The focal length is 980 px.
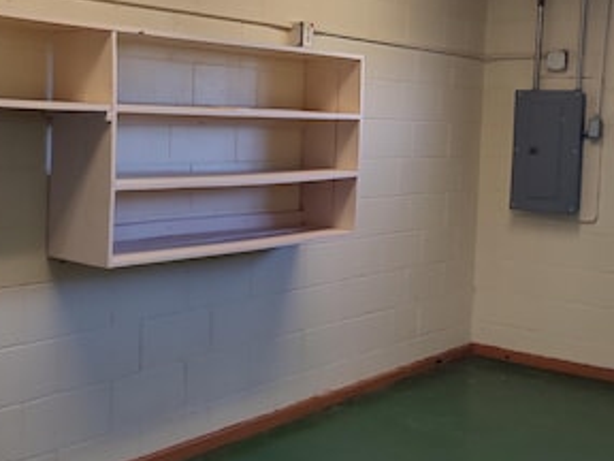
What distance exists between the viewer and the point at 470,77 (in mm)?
5879

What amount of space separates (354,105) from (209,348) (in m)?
1.26

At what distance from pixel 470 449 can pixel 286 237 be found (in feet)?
4.39

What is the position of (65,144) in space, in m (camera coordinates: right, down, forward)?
(-0.86, -0.31, 3.42)

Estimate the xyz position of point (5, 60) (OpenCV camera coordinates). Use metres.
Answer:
(-1.02, -0.57, 3.25)

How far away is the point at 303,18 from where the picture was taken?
448cm

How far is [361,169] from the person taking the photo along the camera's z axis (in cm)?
496

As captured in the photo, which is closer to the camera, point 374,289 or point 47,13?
point 47,13

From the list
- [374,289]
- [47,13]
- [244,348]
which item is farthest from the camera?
[374,289]

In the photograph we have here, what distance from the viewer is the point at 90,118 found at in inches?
130

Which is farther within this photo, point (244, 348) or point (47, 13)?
point (244, 348)

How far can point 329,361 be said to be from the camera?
197 inches

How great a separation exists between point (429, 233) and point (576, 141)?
3.27 feet

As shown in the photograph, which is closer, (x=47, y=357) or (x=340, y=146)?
(x=47, y=357)

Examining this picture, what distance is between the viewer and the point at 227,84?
164 inches

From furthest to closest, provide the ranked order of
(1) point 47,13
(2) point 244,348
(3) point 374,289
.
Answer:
(3) point 374,289
(2) point 244,348
(1) point 47,13

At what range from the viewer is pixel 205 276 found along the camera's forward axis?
420 cm

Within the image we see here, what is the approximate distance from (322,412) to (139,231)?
160 centimetres

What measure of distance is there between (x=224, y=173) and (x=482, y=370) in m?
2.50

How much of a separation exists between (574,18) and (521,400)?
2.21 metres

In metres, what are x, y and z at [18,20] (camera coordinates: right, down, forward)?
(-0.92, -0.67, 3.05)

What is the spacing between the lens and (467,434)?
4718mm

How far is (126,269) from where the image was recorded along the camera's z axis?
12.6ft
